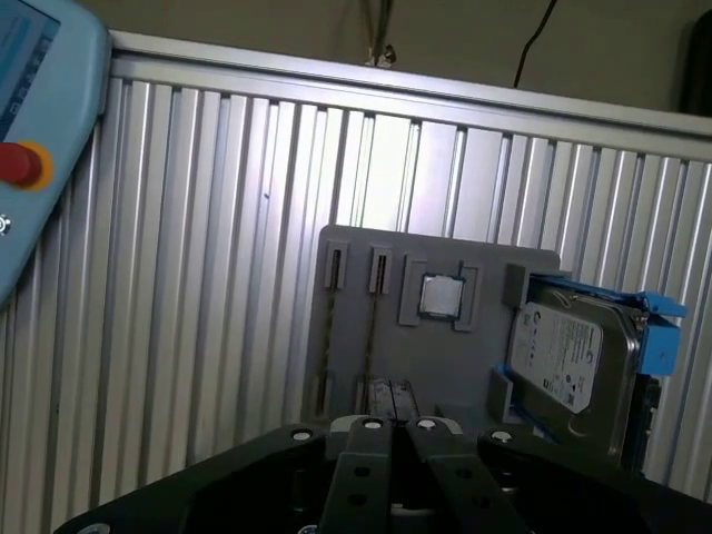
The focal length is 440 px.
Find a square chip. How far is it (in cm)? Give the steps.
Position in the image: (442, 298)
Edge pixels: (437, 317), (444, 276)
Apparent size = √((444 - 437)² + (317 - 276)²) = 42 px
True size ≈ 3.5 cm
Depth = focal length · true size / apparent size = 440 · 3.5 / 42 = 36.7 cm
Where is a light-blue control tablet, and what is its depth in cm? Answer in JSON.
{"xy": [28, 111], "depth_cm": 32.3}
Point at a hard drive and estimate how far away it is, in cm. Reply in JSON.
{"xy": [573, 362], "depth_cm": 28.0}
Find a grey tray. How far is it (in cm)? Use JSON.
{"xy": [345, 250], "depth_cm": 34.3}
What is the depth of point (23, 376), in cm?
37.4
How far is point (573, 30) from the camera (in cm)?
108.4
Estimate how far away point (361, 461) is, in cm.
9.2
